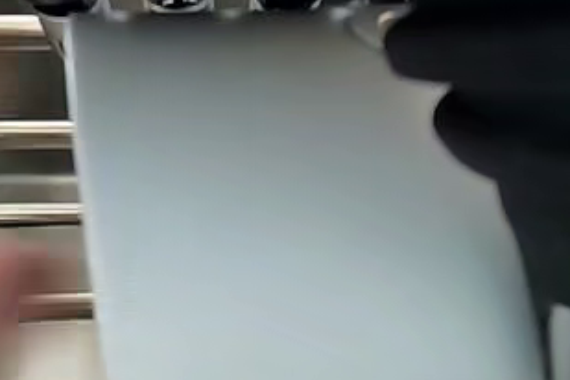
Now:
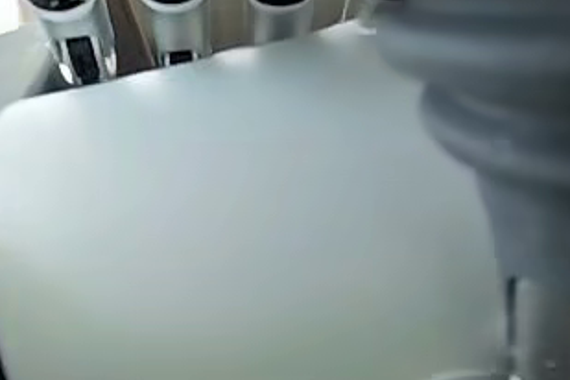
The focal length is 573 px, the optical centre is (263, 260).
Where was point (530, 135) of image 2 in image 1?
on the gripper
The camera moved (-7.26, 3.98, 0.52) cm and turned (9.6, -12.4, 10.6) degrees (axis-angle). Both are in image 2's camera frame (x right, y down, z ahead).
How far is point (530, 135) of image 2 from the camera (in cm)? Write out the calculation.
Same point in image 1: it moves with the camera, so can't triangulate
Depth by eye ≈ 5.9 cm
